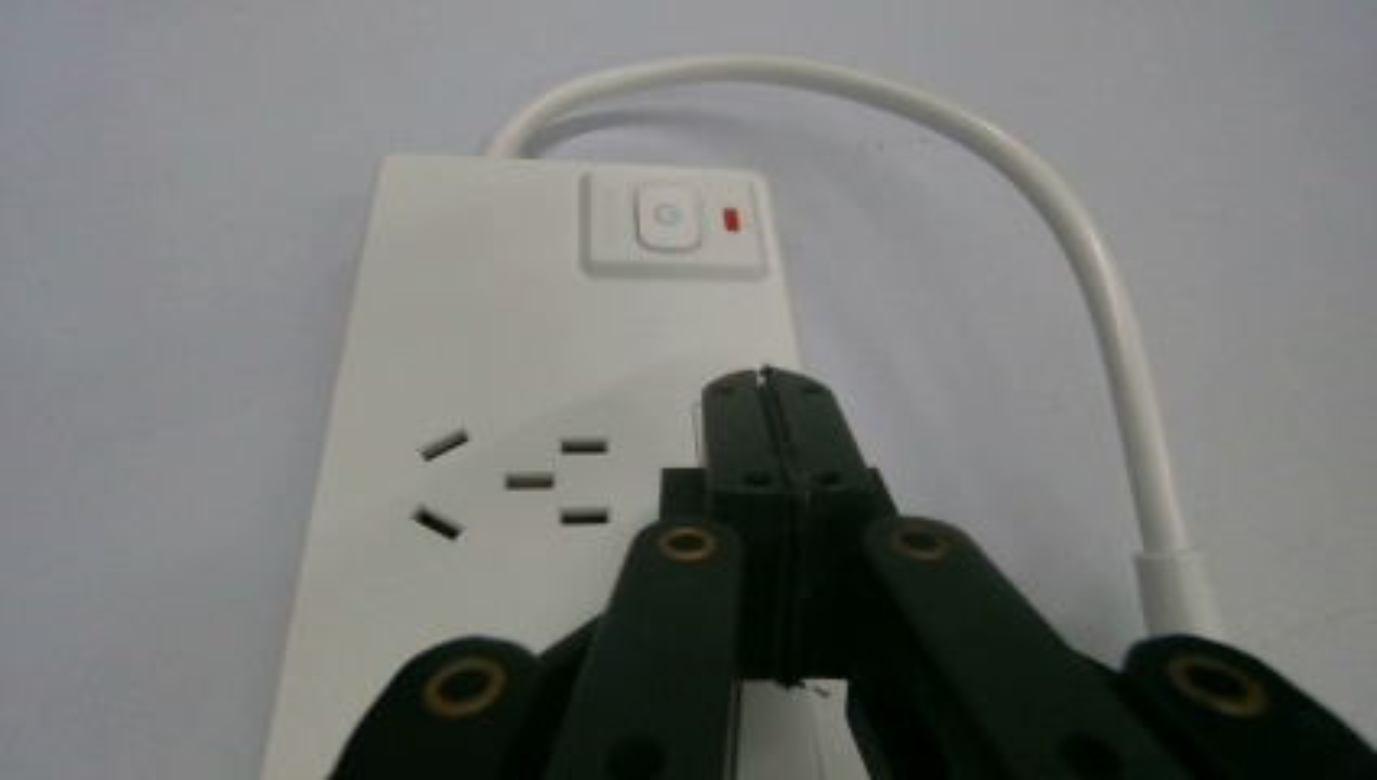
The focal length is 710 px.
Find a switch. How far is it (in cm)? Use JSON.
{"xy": [667, 203], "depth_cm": 14.8}
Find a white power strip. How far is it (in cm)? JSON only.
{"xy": [569, 290], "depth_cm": 13.7}
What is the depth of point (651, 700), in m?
0.053
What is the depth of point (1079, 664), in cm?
5.5
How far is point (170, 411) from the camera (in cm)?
13.9
